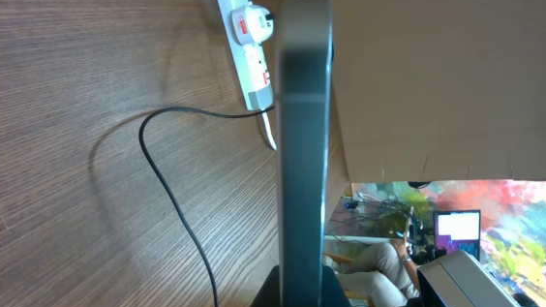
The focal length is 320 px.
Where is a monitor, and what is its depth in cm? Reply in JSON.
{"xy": [458, 223], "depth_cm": 227.3}
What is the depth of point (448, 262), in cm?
13.8
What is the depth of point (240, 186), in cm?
49.1
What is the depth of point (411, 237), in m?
2.244
